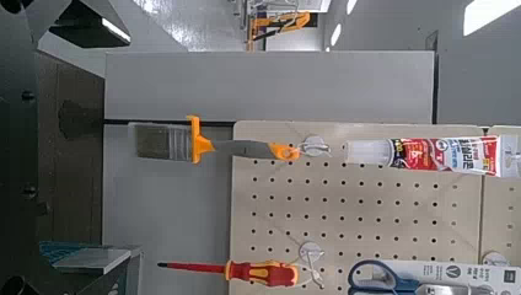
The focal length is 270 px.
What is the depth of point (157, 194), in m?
0.496
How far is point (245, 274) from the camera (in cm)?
36.3
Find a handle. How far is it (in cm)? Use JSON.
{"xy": [272, 273], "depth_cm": 35.7}
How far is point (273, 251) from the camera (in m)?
0.443
